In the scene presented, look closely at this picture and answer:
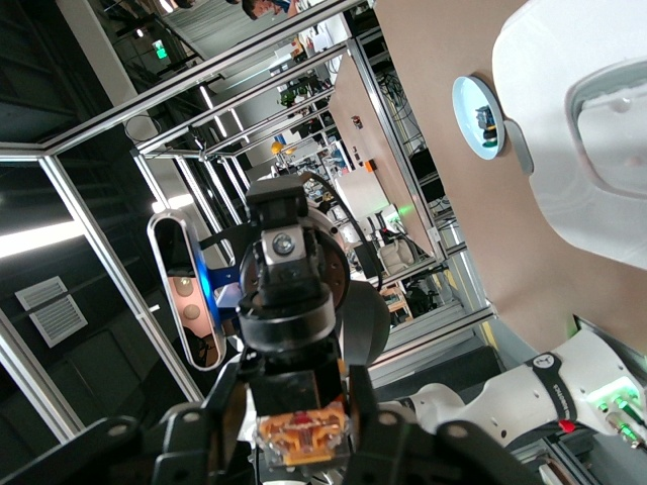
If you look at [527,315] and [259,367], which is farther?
[527,315]

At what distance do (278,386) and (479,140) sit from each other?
83.6 centimetres

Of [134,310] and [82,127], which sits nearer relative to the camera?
[82,127]

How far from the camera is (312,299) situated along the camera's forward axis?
0.467 feet

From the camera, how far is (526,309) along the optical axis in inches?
42.98

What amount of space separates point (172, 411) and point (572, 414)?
32.43 inches

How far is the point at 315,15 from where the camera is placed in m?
1.198

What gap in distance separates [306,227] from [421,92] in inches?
43.88

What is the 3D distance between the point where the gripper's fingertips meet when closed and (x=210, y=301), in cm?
12.0

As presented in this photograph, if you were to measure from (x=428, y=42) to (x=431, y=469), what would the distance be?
1013 millimetres

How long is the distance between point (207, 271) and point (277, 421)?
146mm

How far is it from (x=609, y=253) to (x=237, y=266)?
0.322 meters

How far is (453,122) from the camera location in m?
1.003

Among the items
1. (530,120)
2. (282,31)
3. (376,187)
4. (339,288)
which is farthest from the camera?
(376,187)

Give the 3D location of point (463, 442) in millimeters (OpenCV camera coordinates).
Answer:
(36, 52, 102)

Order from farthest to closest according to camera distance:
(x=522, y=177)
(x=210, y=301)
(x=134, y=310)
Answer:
(x=134, y=310) > (x=522, y=177) > (x=210, y=301)

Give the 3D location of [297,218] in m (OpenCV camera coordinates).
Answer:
(-0.011, -0.010, 0.153)

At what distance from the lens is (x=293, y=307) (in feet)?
0.457

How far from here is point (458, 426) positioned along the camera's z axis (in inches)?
4.25

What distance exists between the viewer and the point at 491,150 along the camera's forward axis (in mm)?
807

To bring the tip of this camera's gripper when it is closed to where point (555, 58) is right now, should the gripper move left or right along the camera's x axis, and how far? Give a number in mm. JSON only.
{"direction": "right", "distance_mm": 187}

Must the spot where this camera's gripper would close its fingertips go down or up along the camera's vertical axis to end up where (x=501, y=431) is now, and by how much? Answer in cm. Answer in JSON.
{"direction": "down", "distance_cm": 28.2}

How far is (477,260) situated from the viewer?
4.417ft

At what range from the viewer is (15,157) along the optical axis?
3.752 feet

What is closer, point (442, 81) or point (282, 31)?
point (442, 81)

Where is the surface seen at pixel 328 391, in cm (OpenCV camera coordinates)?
(0.1, 5.3, 14.0)

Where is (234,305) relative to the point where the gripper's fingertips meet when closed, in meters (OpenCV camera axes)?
(-0.052, -0.017, 0.106)
